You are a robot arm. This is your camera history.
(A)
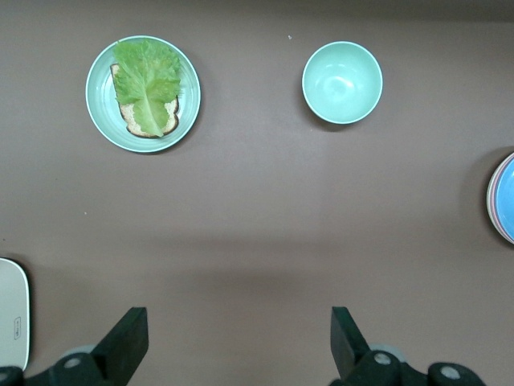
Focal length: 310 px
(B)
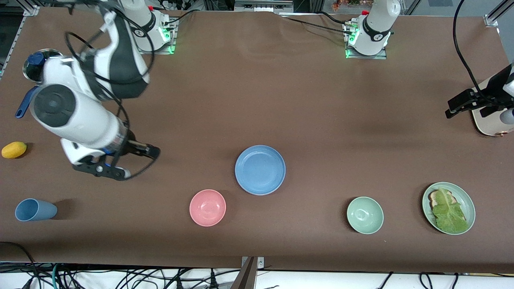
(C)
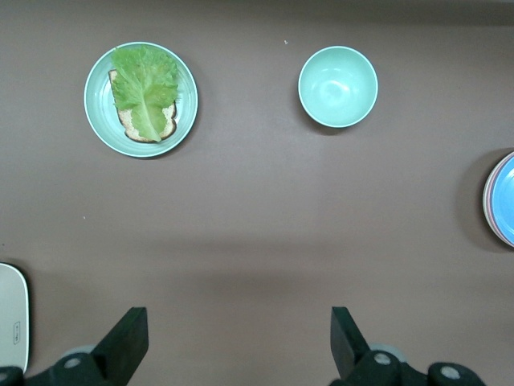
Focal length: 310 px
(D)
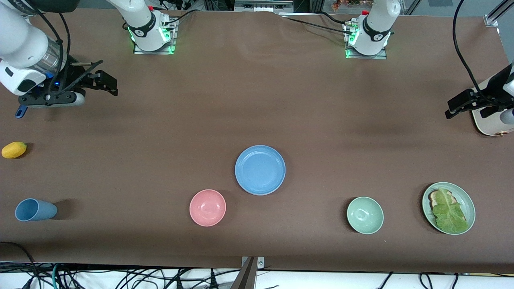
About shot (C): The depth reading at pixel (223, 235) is 58.0cm.
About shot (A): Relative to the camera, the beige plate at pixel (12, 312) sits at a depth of 55.9cm.
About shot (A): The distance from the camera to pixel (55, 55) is 55.4cm.
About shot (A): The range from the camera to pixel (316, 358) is 59.6cm.
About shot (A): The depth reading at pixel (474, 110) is 57.3cm.
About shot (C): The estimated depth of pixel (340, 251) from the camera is 58.7cm.
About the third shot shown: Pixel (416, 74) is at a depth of 57.3cm.
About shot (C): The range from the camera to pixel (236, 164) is 57.5cm.
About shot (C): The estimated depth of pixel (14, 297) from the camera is 56.4cm.
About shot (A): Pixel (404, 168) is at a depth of 57.7cm.
